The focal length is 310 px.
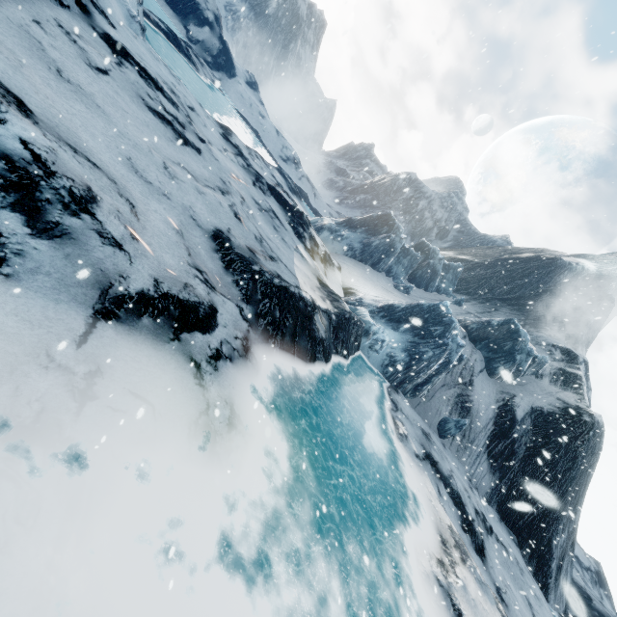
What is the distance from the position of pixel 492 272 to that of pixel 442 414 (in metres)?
27.0

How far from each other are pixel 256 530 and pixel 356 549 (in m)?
3.30

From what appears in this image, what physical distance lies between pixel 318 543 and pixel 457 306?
34593 mm

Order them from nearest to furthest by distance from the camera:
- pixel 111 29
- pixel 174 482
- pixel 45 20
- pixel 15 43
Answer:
1. pixel 174 482
2. pixel 15 43
3. pixel 45 20
4. pixel 111 29

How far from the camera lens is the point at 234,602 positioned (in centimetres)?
418

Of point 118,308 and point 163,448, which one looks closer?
point 163,448

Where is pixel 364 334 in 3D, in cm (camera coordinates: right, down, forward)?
(333, 151, 1820)

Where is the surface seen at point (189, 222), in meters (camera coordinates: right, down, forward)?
(-3.38, -2.45, 8.77)

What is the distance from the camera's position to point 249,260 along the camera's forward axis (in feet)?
31.8

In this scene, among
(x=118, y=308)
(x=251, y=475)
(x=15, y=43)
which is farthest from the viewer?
(x=15, y=43)

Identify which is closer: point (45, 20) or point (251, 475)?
point (251, 475)

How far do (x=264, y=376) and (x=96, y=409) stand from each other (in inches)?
165

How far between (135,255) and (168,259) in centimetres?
91

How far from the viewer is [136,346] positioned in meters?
4.95

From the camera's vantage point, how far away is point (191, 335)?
6.02 metres

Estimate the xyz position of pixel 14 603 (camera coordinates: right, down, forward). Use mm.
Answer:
(-2515, 2523, 2643)

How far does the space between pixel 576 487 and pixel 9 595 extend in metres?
33.2

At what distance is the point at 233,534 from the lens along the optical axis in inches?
185

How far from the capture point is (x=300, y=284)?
12.9m

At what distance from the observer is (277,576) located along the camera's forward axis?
16.2 feet

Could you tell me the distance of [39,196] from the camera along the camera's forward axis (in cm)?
466

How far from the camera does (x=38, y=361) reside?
3682 millimetres

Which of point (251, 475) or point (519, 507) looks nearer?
point (251, 475)
